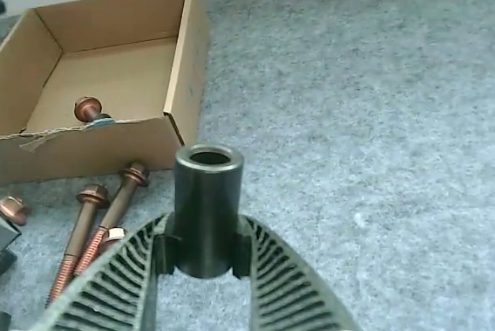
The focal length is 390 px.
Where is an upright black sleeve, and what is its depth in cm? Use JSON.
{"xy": [206, 201], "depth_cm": 10.0}
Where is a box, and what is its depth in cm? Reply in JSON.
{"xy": [113, 79], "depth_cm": 33.5}
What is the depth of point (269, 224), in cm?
22.0
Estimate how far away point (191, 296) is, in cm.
20.3
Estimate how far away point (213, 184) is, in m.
0.098
